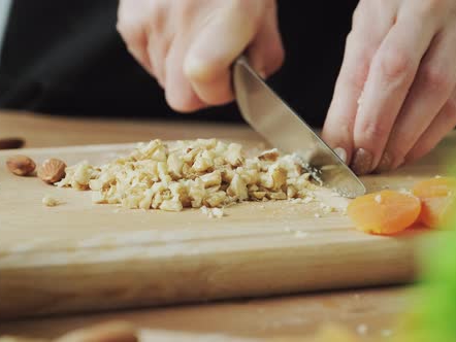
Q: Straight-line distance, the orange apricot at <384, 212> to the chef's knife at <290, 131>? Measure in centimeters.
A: 13.9 centimetres
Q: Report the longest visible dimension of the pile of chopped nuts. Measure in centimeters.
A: 14.0 centimetres
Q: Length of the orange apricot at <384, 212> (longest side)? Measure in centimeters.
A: 3.6 centimetres
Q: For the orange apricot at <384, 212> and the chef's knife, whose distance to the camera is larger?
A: the chef's knife
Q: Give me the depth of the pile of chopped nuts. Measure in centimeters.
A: 65.9 centimetres
